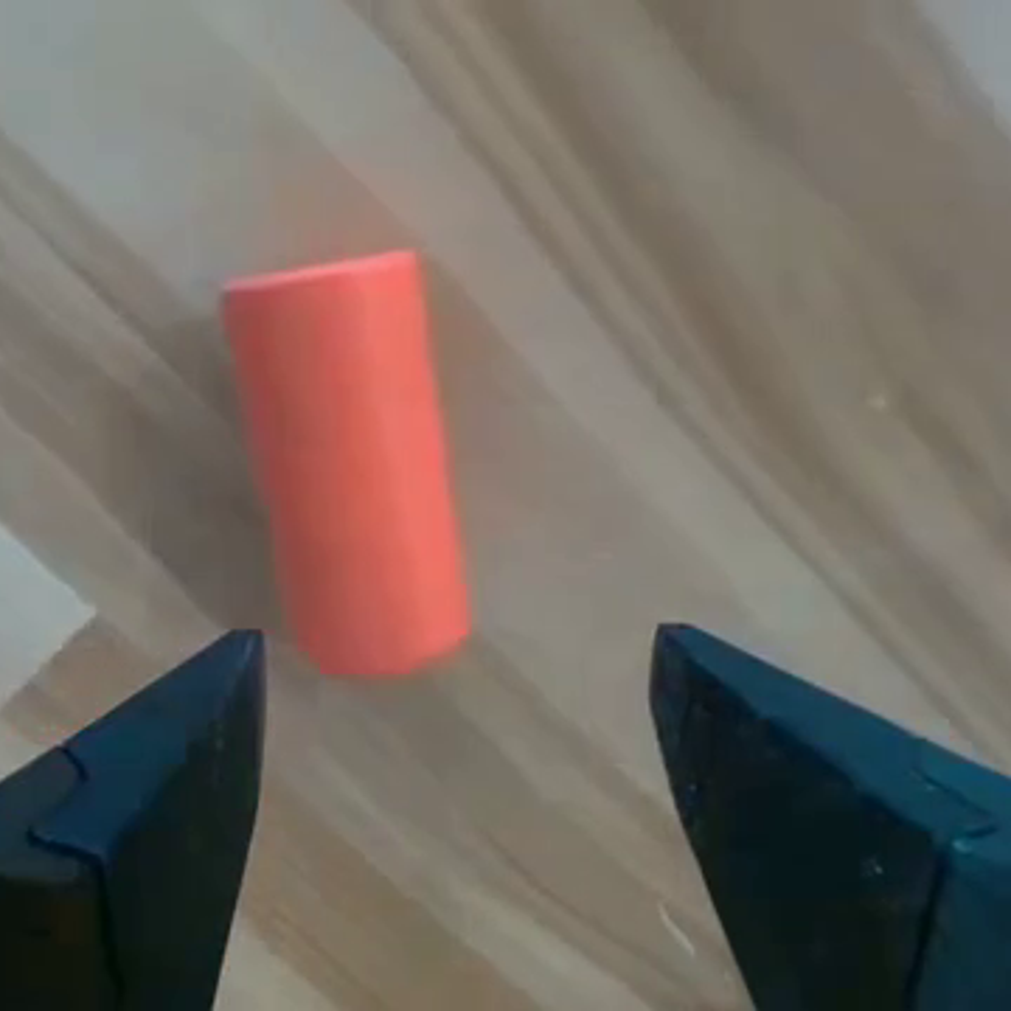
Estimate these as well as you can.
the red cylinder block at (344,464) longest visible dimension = 6 cm
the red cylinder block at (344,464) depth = 14 cm
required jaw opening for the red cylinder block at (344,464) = 3 cm
